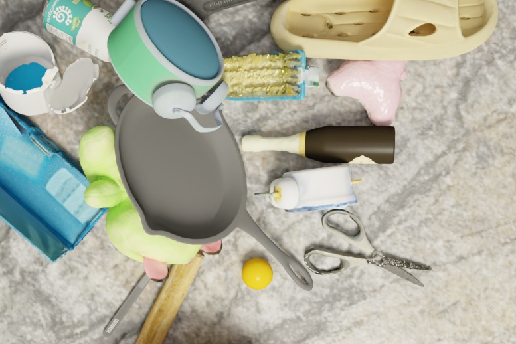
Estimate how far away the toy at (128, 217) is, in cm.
73.5
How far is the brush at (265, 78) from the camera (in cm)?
73.0
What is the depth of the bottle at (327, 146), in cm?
74.4
